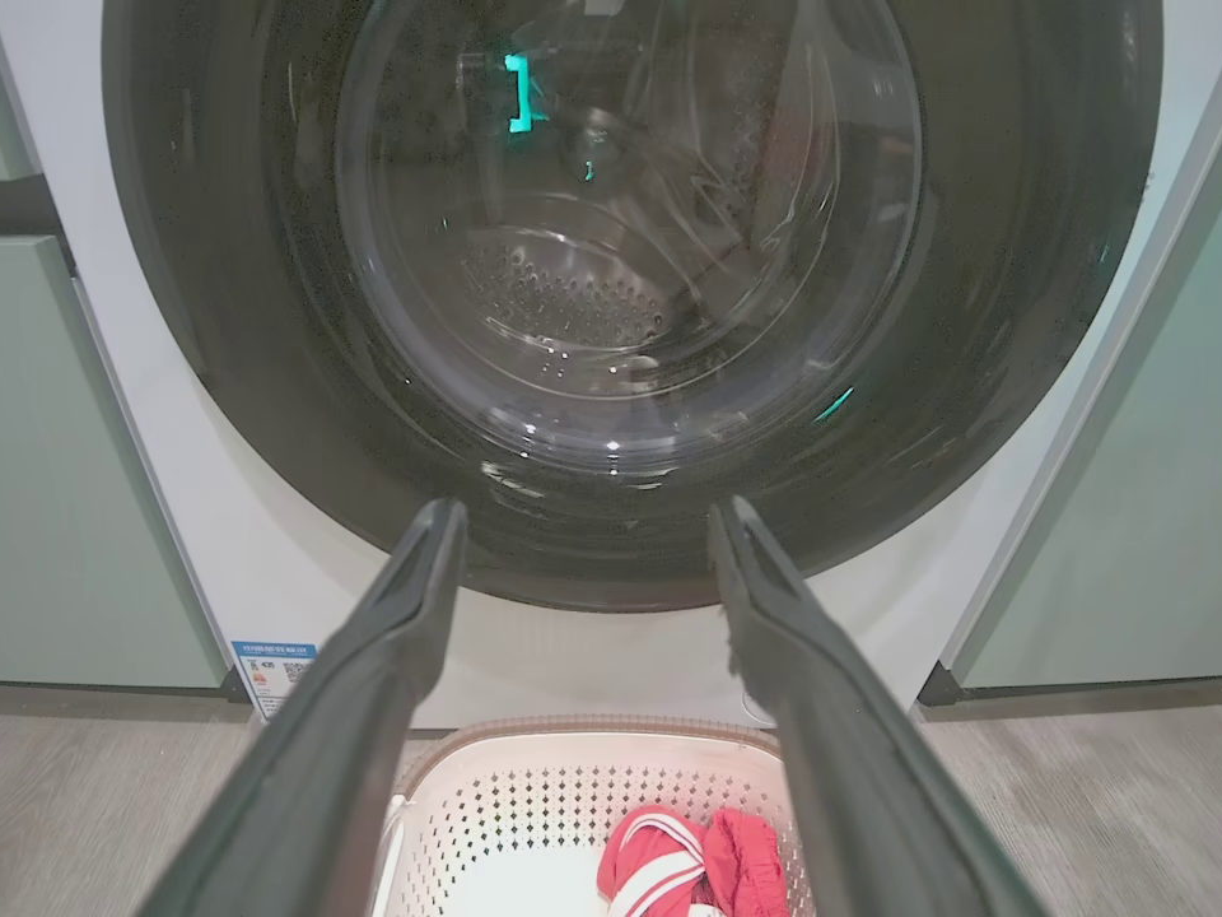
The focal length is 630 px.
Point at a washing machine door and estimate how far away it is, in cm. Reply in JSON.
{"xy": [1003, 317], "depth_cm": 32.6}
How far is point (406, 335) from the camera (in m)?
0.384
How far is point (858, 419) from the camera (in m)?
0.371
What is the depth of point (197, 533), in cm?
44.2
